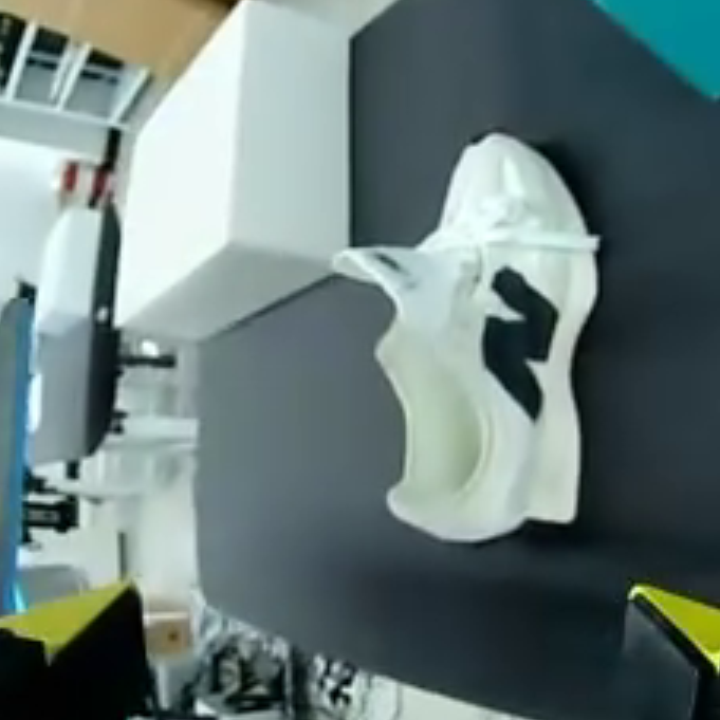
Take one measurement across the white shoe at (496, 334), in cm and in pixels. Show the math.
Real size ≈ 14.2 cm
Opposite edges: (379, 360), (584, 316)
Size in pixels = √((584 − 379)² + (360 − 316)²) = 210 px
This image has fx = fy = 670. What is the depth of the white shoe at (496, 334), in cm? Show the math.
Depth = focal length × real size / size in pixels = 670 × 14.2 / 210 = 45.3 cm
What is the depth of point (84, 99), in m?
4.731
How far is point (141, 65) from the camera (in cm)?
353.3
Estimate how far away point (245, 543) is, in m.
0.815
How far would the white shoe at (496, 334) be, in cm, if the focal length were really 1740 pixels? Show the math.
Depth = focal length × real size / size in pixels = 1740 × 14.2 / 210 = 117.7 cm
